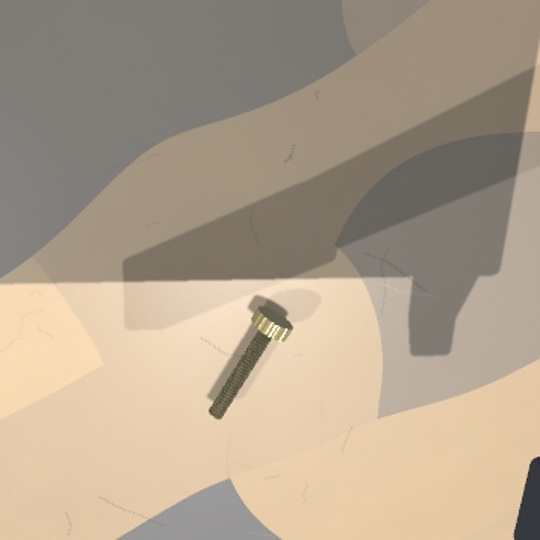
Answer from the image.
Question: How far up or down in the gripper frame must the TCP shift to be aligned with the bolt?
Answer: Up 14 mm.

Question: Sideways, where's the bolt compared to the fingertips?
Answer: Right 15 mm.

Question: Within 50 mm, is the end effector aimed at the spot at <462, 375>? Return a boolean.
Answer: False

